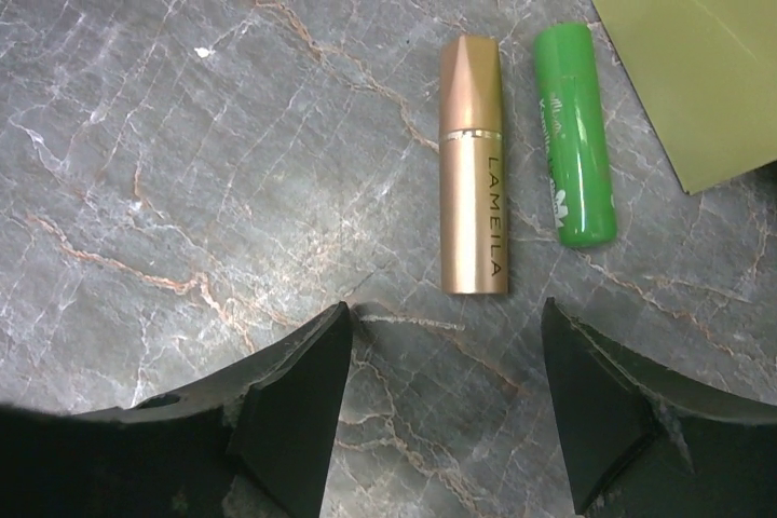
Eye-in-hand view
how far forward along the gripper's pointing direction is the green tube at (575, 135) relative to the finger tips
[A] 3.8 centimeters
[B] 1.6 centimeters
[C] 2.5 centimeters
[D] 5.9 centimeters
A
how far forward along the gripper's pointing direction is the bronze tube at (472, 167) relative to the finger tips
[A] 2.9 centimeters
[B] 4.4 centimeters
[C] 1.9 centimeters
A
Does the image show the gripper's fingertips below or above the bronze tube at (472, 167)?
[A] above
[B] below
B
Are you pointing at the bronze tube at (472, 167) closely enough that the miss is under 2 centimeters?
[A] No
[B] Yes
A
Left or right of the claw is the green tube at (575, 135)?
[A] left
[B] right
B
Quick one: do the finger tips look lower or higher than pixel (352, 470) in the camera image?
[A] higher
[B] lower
A
